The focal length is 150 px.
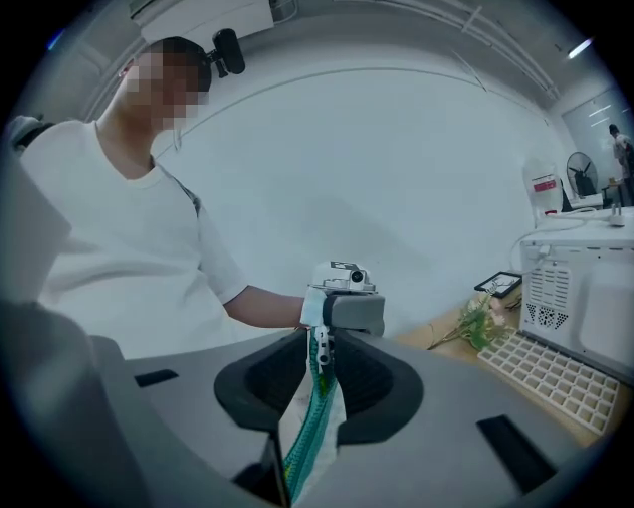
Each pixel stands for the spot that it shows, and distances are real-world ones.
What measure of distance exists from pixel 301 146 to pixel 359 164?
28.9cm

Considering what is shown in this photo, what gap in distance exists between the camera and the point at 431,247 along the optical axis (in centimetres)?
60.1

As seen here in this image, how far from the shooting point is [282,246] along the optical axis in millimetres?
665

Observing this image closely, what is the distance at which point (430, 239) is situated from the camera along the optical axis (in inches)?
23.65

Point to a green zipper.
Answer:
[314, 424]

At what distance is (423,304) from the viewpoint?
1.980 ft

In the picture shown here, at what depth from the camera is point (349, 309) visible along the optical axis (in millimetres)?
120

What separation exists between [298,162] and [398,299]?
0.779m

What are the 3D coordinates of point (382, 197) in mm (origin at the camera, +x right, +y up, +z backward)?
(289, 251, -620)

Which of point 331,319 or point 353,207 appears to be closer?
point 331,319

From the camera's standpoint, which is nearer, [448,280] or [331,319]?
[331,319]

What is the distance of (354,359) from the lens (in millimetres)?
74

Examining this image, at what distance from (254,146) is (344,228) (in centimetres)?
63.0

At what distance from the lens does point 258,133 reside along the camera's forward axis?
2.163ft

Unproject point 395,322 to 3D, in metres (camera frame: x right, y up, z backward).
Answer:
(0.360, -0.315, -0.616)

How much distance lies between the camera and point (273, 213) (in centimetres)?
66.5

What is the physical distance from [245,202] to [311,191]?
32.3cm
